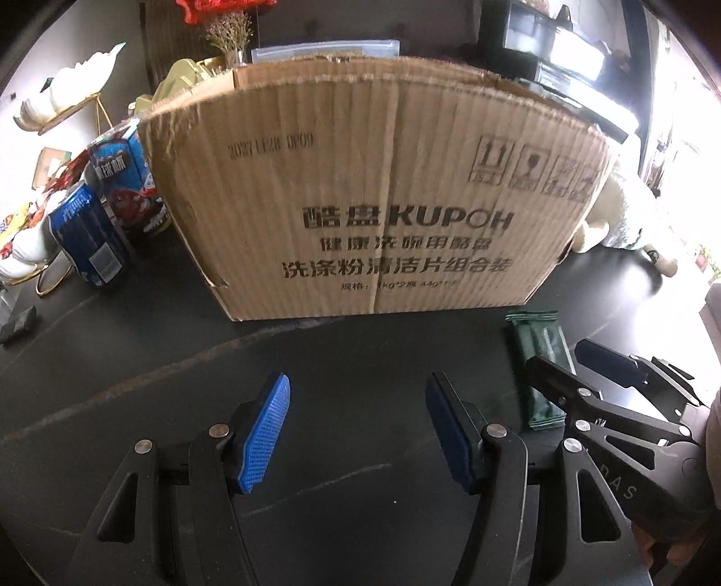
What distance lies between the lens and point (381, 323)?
0.193 metres

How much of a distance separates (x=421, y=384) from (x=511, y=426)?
0.226 feet

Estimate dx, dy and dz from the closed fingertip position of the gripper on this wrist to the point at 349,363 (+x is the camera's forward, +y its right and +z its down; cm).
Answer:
(4.5, -0.4, 0.2)

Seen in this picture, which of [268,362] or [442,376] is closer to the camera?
[442,376]

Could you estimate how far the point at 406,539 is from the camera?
0.360 feet

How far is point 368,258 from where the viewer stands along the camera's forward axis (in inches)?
5.62

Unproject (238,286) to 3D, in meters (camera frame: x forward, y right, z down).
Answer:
(0.151, -0.069, -0.012)

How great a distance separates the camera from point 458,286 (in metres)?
0.169

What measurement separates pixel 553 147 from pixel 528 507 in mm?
199

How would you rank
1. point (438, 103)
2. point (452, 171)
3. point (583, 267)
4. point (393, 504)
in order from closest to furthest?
point (438, 103)
point (452, 171)
point (393, 504)
point (583, 267)

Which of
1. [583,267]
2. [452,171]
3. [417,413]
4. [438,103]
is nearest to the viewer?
[438,103]

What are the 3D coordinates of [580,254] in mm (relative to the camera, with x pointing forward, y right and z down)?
(251, 272, -63)

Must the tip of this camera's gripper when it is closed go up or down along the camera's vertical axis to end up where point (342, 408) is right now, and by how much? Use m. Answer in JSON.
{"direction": "down", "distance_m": 0.026}

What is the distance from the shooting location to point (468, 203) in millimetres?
116

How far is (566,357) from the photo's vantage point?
161mm

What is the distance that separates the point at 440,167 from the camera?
10.1 cm

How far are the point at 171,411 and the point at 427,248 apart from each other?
19.2cm

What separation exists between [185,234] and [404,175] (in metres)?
0.106

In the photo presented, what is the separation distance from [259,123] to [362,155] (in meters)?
0.041

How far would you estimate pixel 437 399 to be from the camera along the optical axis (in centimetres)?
10.1

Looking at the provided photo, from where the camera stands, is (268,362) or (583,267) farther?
(583,267)

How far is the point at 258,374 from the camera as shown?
16.9cm

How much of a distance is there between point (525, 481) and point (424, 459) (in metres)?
0.098

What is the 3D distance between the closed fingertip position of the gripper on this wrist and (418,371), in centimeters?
5.8

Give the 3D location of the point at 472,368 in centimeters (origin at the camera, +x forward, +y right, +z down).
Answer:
(17.3, 7.8, 4.2)

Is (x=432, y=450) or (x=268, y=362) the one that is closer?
(x=432, y=450)

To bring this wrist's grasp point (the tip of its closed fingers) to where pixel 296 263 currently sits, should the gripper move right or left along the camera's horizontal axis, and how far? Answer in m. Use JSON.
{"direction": "left", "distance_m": 0.032}
